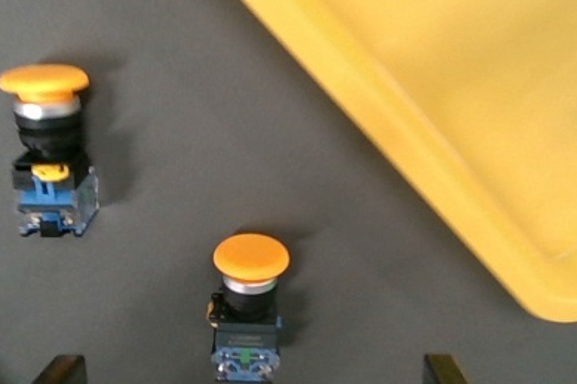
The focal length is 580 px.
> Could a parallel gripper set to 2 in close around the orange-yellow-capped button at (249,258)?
yes
